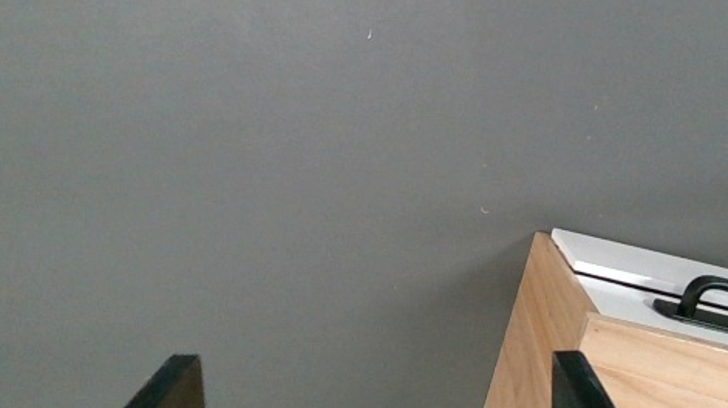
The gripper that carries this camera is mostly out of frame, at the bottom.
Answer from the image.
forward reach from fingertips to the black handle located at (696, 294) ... 28 centimeters
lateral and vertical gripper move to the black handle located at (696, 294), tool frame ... 22 centimeters to the right and 6 centimeters down
